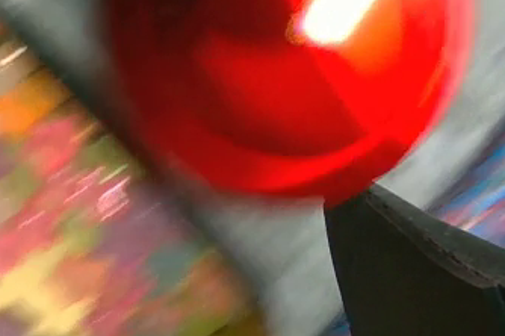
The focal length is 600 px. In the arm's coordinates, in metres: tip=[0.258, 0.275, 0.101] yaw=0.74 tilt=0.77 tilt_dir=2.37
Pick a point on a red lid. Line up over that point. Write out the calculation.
Red lid: at (286, 62)
Going straight down, the gripper lands at: (173, 130)
Gap right in the picture ≈ 0.028 m
Gap up in the picture ≈ 0.030 m
Picture right, in the arm's axes = (cos(yaw), sin(yaw)) = (cos(0.74), sin(0.74)) = (0.738, 0.674)
Picture up, in the arm's axes = (-sin(yaw), cos(yaw)) = (-0.674, 0.738)
Move = gap right * picture right + gap up * picture up = 0.028 * (0.738, 0.674) + 0.030 * (-0.674, 0.738) = (0.000, 0.041) m
Target = tip + move = (0.258, 0.275) + (0.000, 0.041) = (0.258, 0.316) m
Distance to move = sqrt(0.000^2 + 0.041^2) = 0.041 m
Lined up before the move (within 0.02 m)? 0.041 >= 0.02, so no
